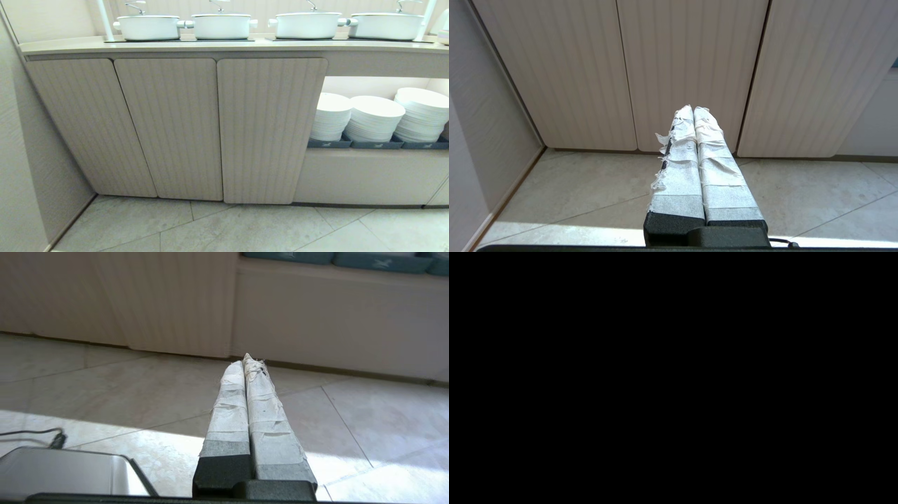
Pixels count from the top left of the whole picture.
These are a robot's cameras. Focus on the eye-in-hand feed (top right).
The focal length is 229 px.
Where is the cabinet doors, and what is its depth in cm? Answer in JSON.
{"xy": [691, 70], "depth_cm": 75.9}
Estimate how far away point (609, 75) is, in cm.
78.6
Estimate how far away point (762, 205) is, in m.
0.869
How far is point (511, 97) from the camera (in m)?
0.883
